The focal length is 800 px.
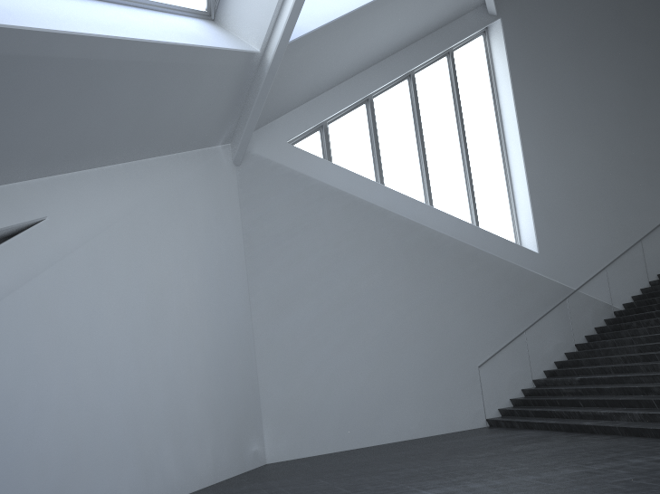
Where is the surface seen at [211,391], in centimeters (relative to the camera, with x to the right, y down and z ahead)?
(-189, 230, 1267)

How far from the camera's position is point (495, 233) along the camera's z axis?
1923cm

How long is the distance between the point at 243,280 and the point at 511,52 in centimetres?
957

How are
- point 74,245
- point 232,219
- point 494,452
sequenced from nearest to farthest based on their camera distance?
point 74,245 < point 494,452 < point 232,219

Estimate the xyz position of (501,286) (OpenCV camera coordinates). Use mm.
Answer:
(3825, 884, 18158)

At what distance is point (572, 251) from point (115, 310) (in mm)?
12678

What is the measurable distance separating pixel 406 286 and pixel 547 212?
4723mm

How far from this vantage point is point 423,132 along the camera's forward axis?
734 inches

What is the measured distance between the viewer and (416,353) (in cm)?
1661

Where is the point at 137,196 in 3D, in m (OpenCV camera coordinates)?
(-2.76, -0.72, 11.41)

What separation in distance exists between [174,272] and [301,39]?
5.13m

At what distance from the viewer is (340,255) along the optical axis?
52.8 ft

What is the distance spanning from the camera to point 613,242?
20.4m

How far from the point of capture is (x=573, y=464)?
1022 cm

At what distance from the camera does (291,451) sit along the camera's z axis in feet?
48.2

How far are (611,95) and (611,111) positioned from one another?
0.47m

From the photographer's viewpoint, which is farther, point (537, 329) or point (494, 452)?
point (537, 329)

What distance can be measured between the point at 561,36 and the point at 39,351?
54.5 ft

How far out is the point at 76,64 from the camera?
8754mm

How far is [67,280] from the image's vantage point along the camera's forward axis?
9374mm

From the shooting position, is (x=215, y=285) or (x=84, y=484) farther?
(x=215, y=285)

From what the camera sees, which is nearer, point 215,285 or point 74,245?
point 74,245

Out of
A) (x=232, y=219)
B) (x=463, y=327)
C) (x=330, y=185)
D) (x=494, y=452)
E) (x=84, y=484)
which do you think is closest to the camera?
(x=84, y=484)
